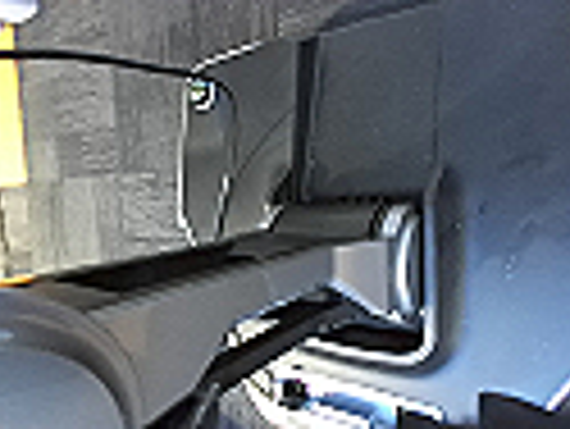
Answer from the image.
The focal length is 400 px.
How far does the point at (394, 79) lie from the point of view of this shot? A rough figure will do.
Its depth is about 0.52 metres.
Which one is closer up, the point at (289, 139) or the point at (107, 75)?
It looks like the point at (289, 139) is nearer.
Quick one: the point at (234, 47) nearer the lens than the point at (344, 340)?
No
Is it the case that the point at (348, 134) is closer to the camera than the point at (554, 335)?
No
How far from the point at (394, 79) is the point at (234, 47)? A rough figure will do.
About 0.55 metres, straight-line.
